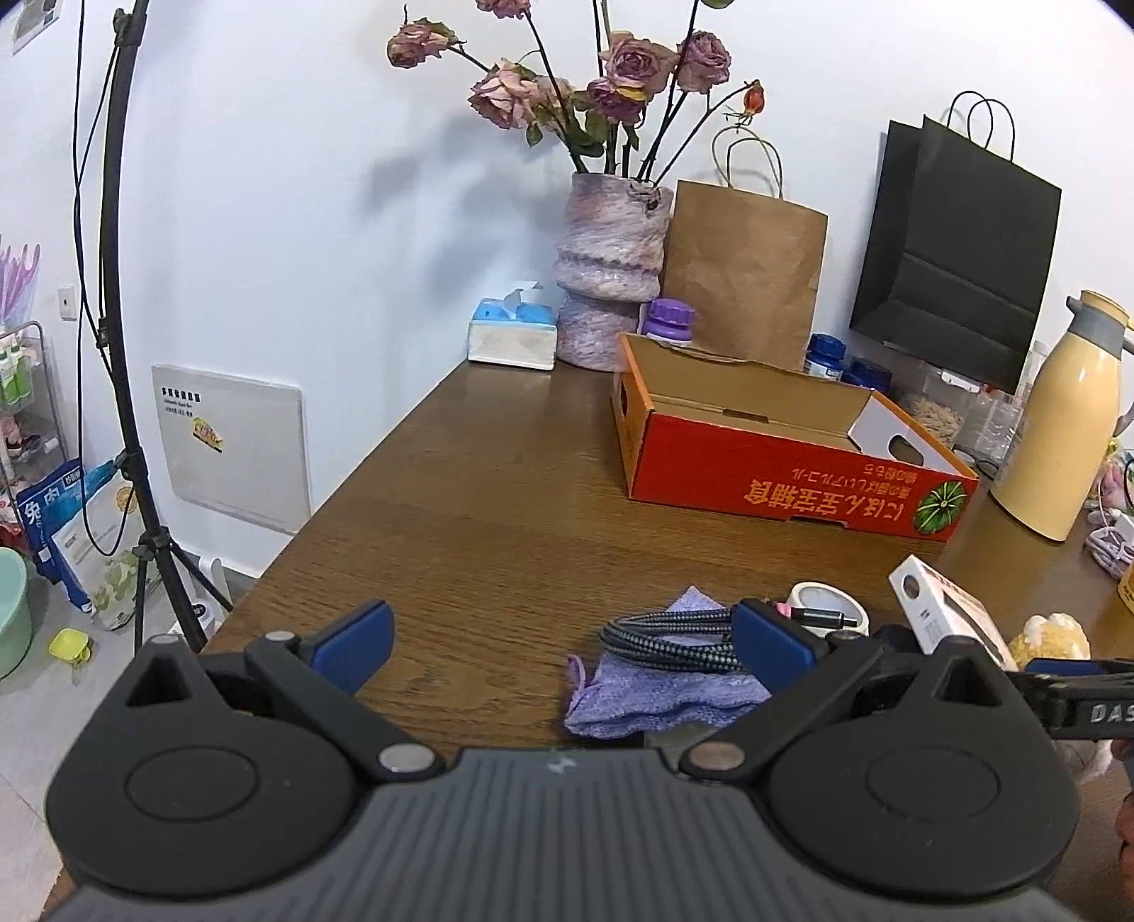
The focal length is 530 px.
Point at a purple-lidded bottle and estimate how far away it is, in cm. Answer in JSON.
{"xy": [667, 321], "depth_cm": 59.2}
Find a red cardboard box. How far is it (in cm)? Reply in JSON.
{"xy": [714, 433], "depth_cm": 35.1}
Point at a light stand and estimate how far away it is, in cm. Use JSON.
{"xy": [155, 545], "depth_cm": 58.3}
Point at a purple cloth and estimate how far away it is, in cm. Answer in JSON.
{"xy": [628, 699], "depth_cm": 18.0}
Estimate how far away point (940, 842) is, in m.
0.04
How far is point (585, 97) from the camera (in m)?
0.46
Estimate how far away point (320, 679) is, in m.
0.08
